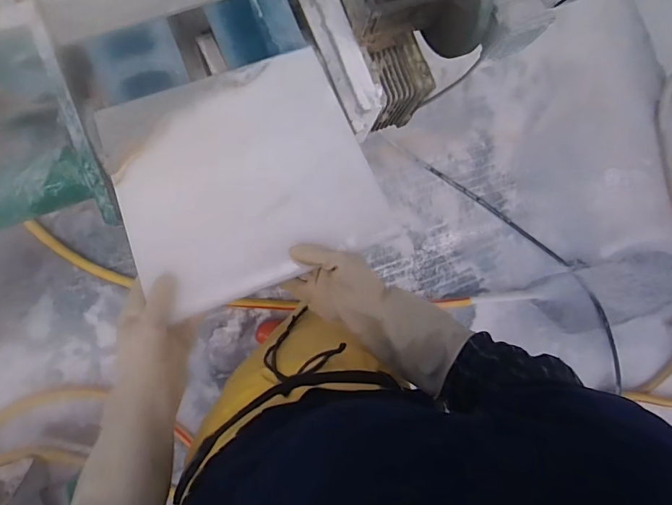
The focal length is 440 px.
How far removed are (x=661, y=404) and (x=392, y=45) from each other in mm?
1452

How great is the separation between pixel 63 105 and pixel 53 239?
2.505 ft

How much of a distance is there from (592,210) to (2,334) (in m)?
1.81

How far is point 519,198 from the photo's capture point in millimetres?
1484

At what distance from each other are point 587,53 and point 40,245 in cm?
175.1

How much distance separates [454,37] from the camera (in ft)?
2.05

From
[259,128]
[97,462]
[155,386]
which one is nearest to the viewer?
[97,462]

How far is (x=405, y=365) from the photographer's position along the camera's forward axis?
465mm

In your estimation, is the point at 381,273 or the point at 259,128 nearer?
the point at 259,128

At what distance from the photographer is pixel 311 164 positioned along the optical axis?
554mm

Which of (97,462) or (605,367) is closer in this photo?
(97,462)

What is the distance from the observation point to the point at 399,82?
0.70m

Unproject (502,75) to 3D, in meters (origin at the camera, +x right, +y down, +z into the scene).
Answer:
(0.547, -0.580, 1.438)

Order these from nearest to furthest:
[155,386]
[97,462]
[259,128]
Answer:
[97,462] < [155,386] < [259,128]

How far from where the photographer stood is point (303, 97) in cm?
55.9

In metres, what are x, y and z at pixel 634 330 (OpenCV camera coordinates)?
(0.949, 0.247, 1.391)

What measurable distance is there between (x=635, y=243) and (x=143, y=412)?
155.8cm

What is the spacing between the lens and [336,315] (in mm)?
509

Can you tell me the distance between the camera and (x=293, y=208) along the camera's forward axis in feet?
1.81

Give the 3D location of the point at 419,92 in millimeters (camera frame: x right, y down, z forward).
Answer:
(137, -261, 716)

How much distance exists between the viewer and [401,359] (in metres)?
0.47

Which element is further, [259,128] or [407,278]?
[407,278]

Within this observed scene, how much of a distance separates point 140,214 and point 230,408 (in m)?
0.26
